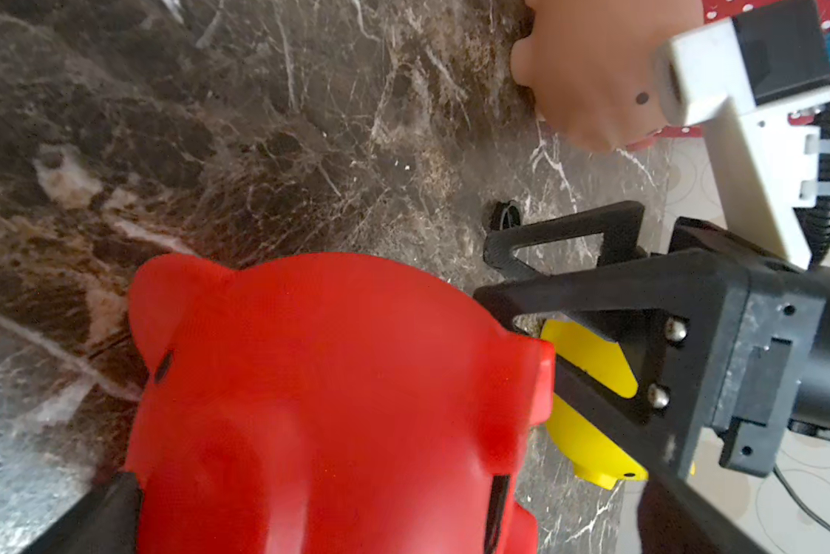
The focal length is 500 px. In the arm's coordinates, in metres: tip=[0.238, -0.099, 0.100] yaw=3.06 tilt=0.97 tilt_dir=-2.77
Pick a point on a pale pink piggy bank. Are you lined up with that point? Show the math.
Pale pink piggy bank: at (599, 43)
Going straight down, the gripper lands at: (388, 499)
Offset right in the image ≈ 0.238 m
Offset up in the image ≈ 0.123 m
Image right, in the arm's axes = (cos(yaw), sin(yaw)) = (cos(3.06), sin(3.06)) = (-0.997, 0.082)
Image up, in the arm's axes = (-sin(yaw), cos(yaw)) = (-0.082, -0.997)
Move = offset right · image right + offset up · image up = 0.238 · (-0.997, 0.082) + 0.123 · (-0.082, -0.997) = (-0.247, -0.103) m
Target = tip + move = (0.238, -0.099) + (-0.247, -0.103) = (-0.009, -0.202) m
Distance to move = √((-0.247)² + (-0.103)²) = 0.268 m
Lined up (within 0.02 m)? 0.268 ≥ 0.02, so no
